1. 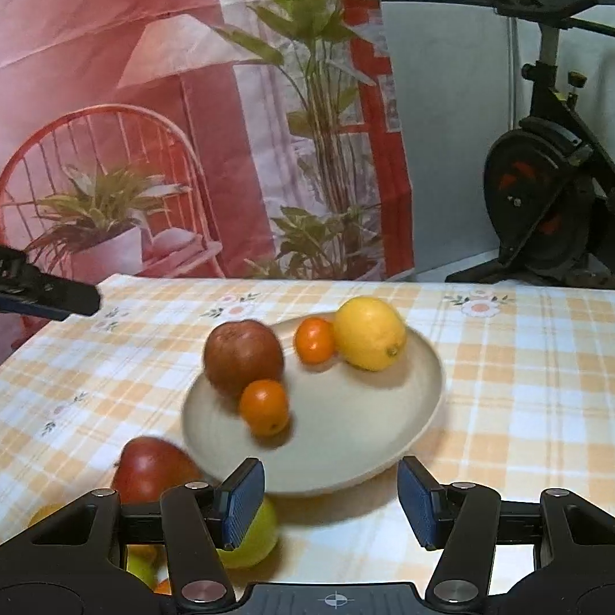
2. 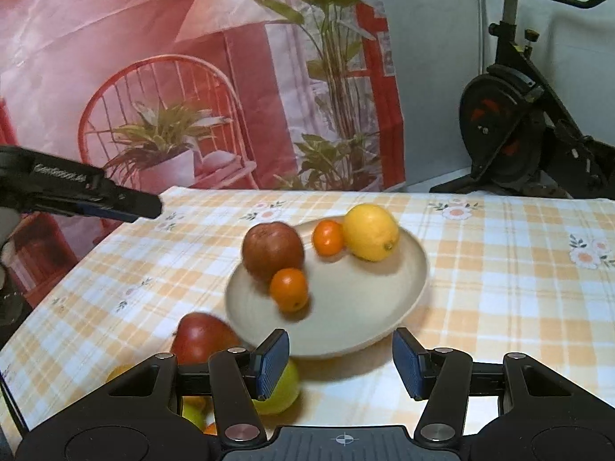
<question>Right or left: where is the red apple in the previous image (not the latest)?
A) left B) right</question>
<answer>A</answer>
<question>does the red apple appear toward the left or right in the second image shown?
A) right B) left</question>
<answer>B</answer>
